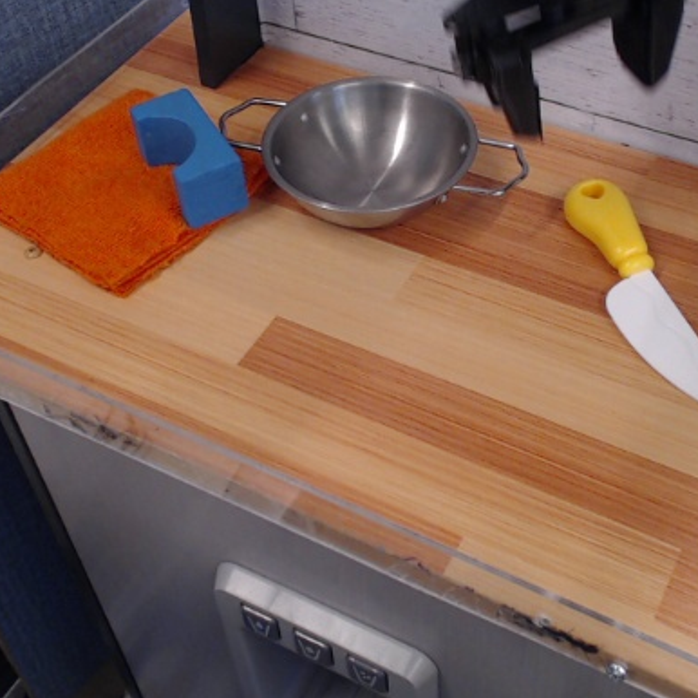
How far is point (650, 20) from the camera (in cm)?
42.7
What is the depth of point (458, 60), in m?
0.417
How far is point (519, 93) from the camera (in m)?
0.421
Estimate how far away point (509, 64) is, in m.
0.408
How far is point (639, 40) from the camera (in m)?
0.444
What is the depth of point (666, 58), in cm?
44.3
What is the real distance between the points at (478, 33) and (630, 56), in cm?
8.1
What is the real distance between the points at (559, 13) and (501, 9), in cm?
3.2
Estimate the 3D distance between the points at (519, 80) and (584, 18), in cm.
3.6
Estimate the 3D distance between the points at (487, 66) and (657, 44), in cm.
7.1
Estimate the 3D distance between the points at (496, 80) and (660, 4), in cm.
6.9
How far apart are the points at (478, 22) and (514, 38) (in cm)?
2.4
